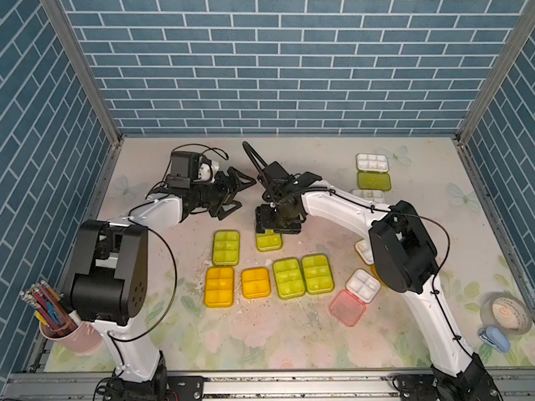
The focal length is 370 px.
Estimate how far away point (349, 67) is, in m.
1.060
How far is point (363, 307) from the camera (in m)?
0.871
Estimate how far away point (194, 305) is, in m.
0.877
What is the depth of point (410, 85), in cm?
112.1
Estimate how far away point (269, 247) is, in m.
0.958
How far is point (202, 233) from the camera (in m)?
0.997
